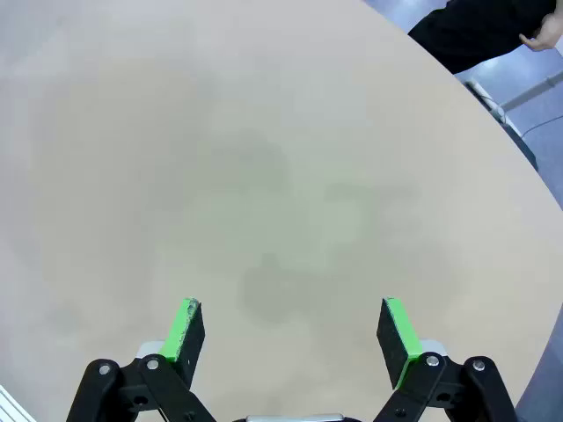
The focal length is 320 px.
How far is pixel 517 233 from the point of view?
0.318 m

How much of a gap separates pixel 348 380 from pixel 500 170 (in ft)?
0.977

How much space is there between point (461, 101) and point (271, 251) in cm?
28.6

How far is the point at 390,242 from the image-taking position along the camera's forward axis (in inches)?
11.15

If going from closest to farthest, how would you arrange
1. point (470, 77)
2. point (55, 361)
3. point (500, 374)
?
point (55, 361)
point (500, 374)
point (470, 77)

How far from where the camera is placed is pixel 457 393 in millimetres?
86

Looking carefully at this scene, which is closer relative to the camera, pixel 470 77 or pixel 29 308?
pixel 29 308

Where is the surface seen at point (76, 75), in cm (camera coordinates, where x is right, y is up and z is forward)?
(-20.6, 14.2, 25.0)

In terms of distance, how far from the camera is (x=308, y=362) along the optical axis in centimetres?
25.7

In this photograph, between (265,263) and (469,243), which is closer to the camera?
(265,263)

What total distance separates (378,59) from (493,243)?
243 mm

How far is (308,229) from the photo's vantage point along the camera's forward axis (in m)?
0.271

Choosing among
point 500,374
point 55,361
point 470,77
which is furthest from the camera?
point 470,77

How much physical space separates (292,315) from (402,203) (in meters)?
0.146

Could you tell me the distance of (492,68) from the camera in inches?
60.83

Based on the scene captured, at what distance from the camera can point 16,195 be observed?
227 millimetres

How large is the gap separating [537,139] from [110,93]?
2147 millimetres

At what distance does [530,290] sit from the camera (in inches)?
12.34

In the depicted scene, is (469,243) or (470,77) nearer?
(469,243)

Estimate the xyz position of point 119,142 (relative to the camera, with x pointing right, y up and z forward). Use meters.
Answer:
(-0.144, 0.066, 0.252)

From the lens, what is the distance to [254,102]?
0.277m

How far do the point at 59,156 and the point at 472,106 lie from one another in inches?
17.89

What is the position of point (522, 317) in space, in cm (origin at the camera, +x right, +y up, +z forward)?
(30.2, -12.7, 30.7)
